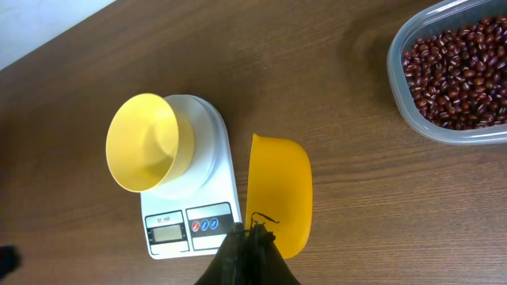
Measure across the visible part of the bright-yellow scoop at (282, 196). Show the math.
True size ≈ 3.0 cm
Edge pixels: (247, 194), (313, 199)
Size in the image = √((313 − 247)² + (199 − 194)²) = 66 px
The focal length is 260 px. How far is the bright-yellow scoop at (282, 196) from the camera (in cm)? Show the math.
Depth = focal length × true size ÷ size in the image = 260 × 3.0 ÷ 66 = 11.8 cm
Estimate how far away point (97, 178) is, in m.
0.454
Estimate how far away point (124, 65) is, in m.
0.468
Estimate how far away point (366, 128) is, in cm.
28.7
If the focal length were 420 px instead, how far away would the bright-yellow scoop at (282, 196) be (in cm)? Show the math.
Depth = focal length × true size ÷ size in the image = 420 × 3.0 ÷ 66 = 19.1 cm
